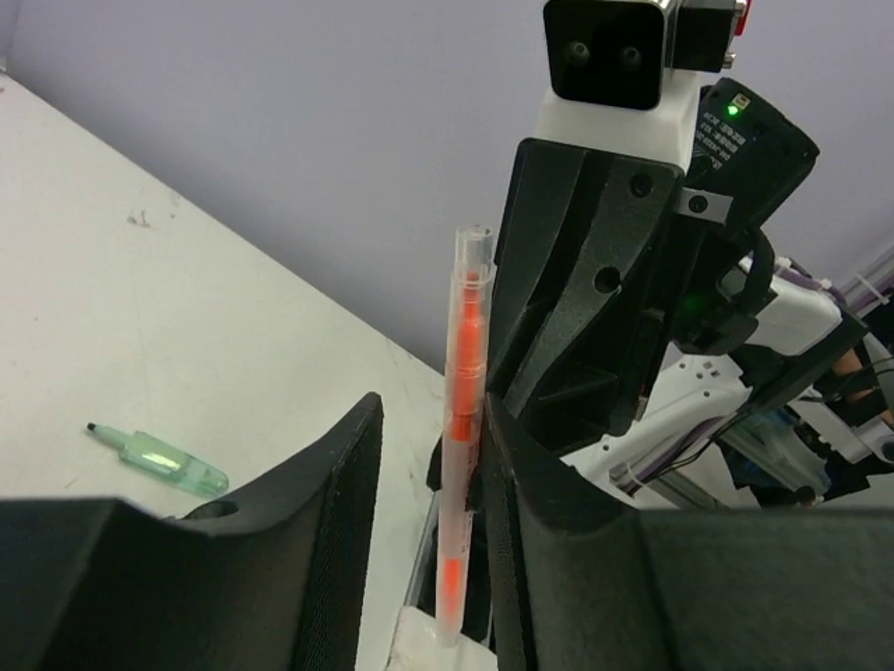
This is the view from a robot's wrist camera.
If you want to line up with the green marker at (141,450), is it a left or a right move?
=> left
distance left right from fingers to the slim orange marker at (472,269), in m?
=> right 0.012
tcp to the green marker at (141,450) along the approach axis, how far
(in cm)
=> 13.7
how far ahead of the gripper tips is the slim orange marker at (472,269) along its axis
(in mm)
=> 10
